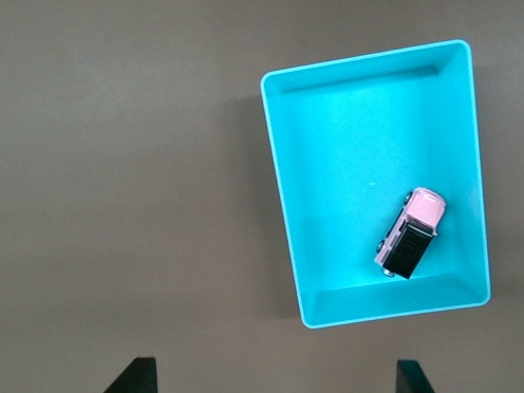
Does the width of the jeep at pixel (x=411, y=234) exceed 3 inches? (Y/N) N.
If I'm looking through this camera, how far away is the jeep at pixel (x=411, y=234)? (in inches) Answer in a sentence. The depth of the jeep at pixel (x=411, y=234) is 21.8 inches.
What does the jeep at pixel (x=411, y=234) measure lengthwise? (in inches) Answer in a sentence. The real-world length of the jeep at pixel (x=411, y=234) comes to approximately 5.1 inches.
